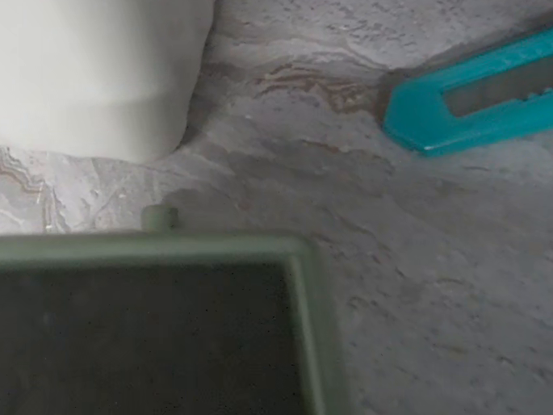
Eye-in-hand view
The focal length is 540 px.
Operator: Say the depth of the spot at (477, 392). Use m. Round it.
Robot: 0.16 m
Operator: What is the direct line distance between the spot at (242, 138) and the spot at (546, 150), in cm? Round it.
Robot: 9 cm
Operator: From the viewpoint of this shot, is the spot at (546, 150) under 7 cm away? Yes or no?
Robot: no
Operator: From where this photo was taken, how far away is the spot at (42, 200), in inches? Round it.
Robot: 7 in
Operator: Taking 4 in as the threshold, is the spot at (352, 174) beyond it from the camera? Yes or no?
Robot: yes
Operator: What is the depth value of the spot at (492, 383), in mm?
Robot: 158 mm
